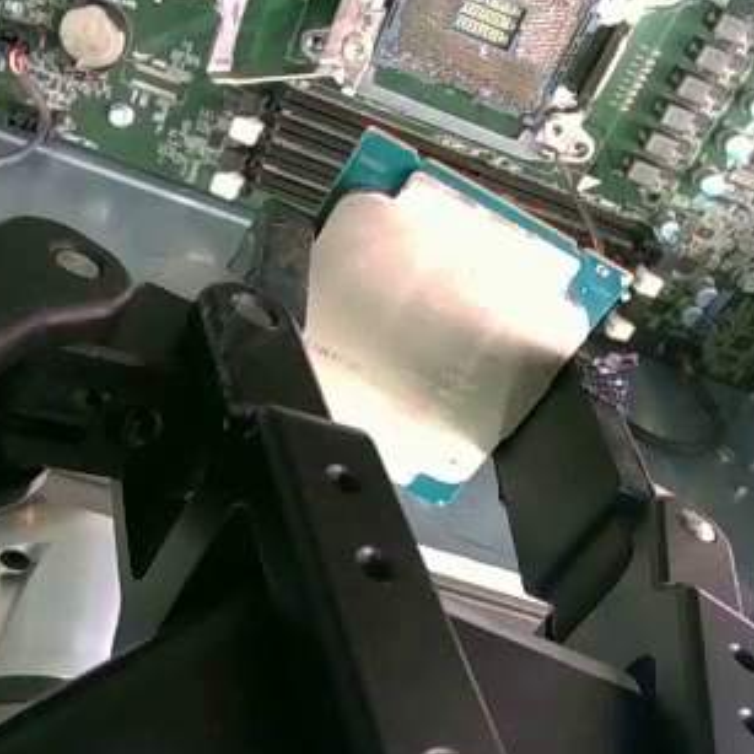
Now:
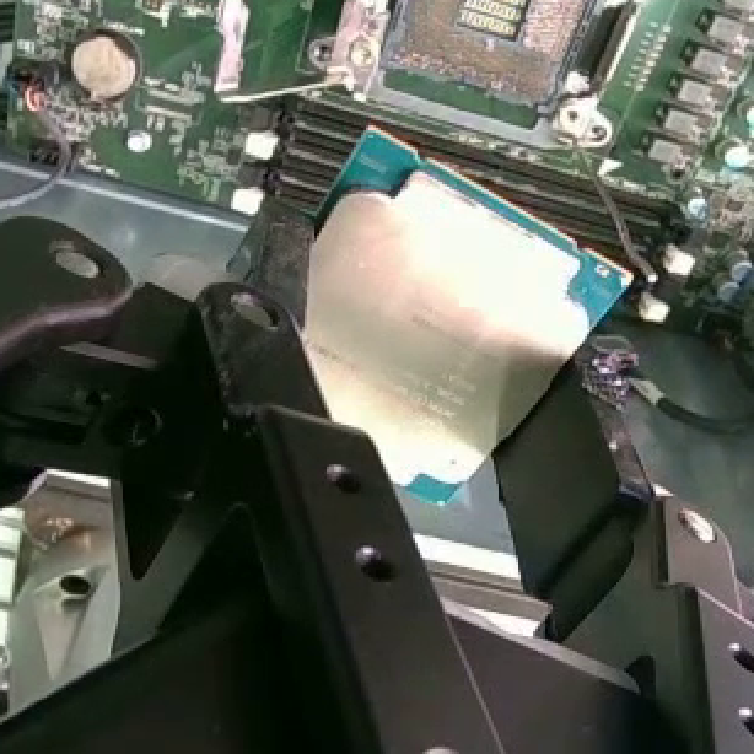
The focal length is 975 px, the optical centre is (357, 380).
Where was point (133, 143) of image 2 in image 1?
[115, 117]
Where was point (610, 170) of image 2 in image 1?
[588, 187]
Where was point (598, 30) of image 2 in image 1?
[589, 48]
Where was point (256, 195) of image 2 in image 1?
[236, 180]
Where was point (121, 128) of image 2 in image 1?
[104, 101]
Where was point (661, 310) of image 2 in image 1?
[626, 330]
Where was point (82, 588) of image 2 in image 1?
[21, 563]
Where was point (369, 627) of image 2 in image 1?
on the gripper
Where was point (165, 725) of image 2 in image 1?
on the gripper
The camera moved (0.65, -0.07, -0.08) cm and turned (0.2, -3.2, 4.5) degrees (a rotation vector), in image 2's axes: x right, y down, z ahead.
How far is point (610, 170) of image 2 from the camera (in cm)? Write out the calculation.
In image 1: (588, 187)
Lens distortion: small
Without the rotation = (588, 187) rotated by (-0.2, 3.2, -4.5) degrees = (630, 168)
Disparity in x = 630 - 610 = 20 px
Pixels from centre = 630 - 357 = 273 px
Depth = (focal length · move right - pixels from centre · move ahead) / disparity = (975 · 0.65 - 273 · (-0.08)) / 20 = (633.75 - (-21.84)) / 20 = 655.59 / 20 = 32.8 cm
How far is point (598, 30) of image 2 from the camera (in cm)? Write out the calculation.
In image 1: (589, 48)
Lens distortion: small
Without the rotation = (589, 48) rotated by (-0.2, 3.2, -4.5) degrees = (620, 28)
Disparity in x = 620 - 598 = 22 px
Pixels from centre = 620 - 357 = 263 px
Depth = (focal length · move right - pixels from centre · move ahead) / disparity = (975 · 0.65 - 263 · (-0.08)) / 22 = (633.75 - (-21.04)) / 22 = 654.79 / 22 = 29.8 cm
